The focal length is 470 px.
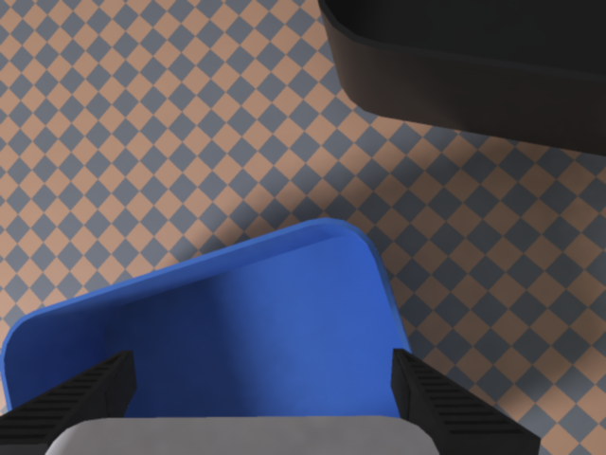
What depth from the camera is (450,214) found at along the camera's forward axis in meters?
0.24

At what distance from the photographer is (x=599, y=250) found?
0.23 meters

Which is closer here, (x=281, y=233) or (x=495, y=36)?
(x=281, y=233)

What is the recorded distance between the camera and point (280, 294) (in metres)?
0.25

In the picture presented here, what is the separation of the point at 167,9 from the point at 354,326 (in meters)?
0.21

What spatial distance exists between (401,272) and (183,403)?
0.448 ft

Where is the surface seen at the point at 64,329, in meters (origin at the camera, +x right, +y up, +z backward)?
(-0.117, -0.050, -0.231)

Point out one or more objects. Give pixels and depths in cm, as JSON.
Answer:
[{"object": "bin", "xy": [231, 331], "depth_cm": 25.2}]

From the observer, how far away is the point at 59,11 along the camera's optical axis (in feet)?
0.96

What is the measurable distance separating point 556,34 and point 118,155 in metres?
0.25

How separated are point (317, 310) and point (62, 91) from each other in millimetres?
206

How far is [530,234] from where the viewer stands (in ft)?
0.76

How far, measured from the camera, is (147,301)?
263mm

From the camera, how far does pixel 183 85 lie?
0.898ft

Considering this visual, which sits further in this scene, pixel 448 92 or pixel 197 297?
pixel 197 297

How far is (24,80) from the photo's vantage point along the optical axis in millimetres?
294

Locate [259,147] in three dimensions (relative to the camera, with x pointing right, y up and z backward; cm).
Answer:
(-2.4, 4.5, -26.2)

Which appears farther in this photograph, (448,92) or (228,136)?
(228,136)
